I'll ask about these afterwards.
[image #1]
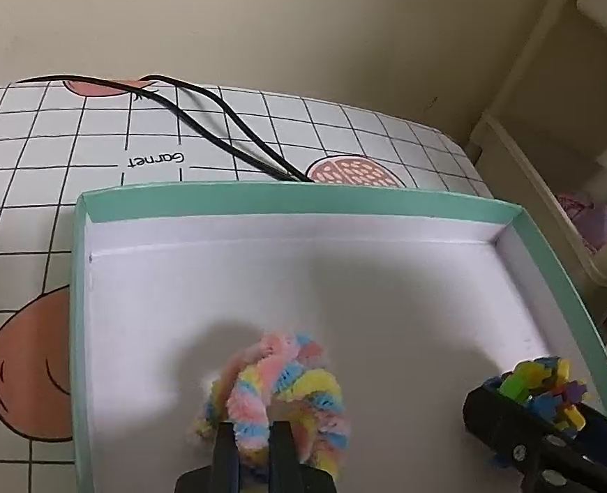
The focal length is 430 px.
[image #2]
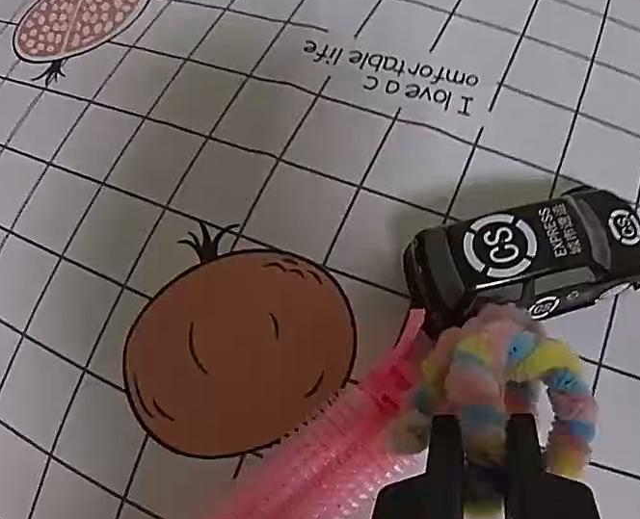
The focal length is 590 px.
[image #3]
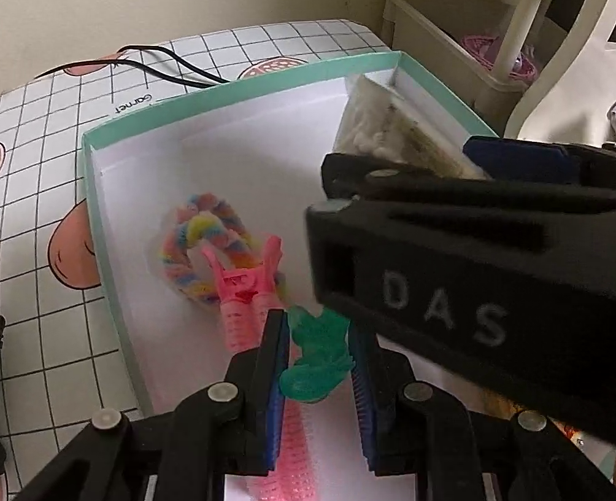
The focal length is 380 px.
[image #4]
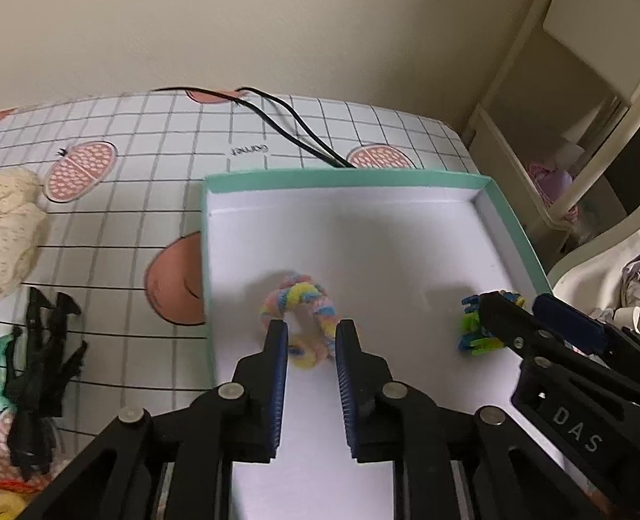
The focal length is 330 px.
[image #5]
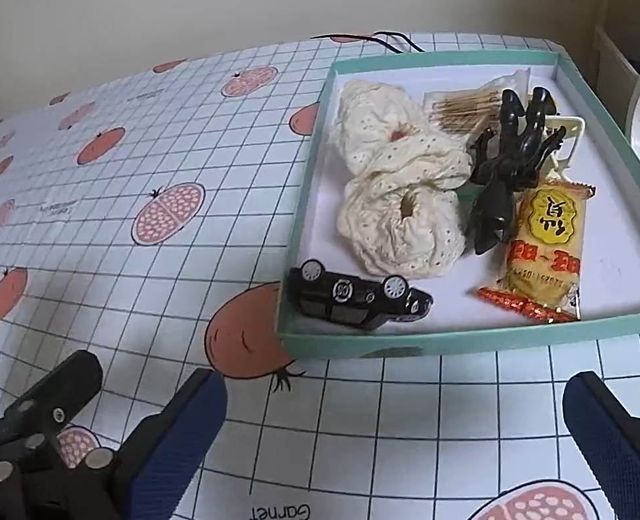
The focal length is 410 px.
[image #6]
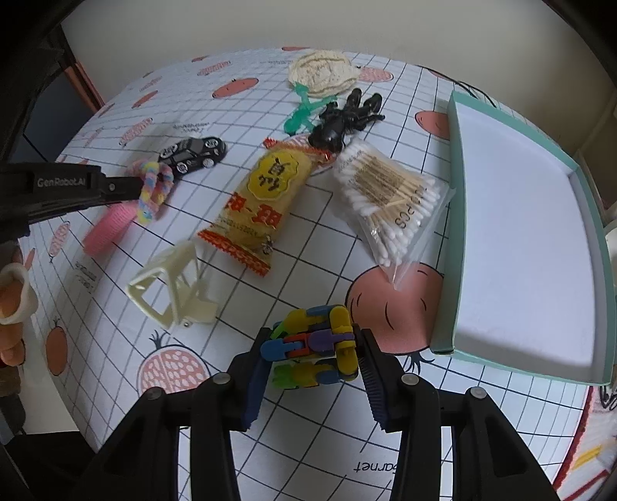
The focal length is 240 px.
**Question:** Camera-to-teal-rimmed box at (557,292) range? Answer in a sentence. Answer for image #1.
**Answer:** The depth is 8.1 in.

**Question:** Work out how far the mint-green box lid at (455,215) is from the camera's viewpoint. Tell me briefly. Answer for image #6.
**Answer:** Estimated at 5.6 in.

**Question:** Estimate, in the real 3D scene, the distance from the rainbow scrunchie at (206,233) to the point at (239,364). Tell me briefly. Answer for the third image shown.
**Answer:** 2.7 in or so.

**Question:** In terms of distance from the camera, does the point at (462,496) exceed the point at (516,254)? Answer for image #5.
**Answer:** no

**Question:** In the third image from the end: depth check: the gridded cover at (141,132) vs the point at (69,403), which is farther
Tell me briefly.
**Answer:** Looks like the gridded cover at (141,132).

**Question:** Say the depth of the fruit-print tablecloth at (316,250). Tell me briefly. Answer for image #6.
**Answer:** About 6.1 in.

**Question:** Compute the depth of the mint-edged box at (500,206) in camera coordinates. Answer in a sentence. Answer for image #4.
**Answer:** I'd say 9.4 in.

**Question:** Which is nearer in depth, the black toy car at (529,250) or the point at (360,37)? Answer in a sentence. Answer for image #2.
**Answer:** The closer one is the black toy car at (529,250).

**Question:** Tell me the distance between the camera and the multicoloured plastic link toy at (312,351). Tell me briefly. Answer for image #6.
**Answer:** Close to 3.6 in.

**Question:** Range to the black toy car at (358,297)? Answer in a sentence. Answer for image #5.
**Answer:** Its depth is about 7.7 in.

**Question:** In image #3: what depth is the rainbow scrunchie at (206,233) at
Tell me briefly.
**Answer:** 5.9 in from the camera.

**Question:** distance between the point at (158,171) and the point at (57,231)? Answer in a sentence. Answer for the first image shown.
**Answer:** They're about 2.4 in apart.

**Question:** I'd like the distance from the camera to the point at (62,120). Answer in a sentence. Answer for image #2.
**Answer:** The camera is 8.5 in from the point at (62,120).

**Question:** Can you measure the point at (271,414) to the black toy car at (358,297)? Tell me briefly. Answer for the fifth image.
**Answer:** Estimated: 3.0 in.

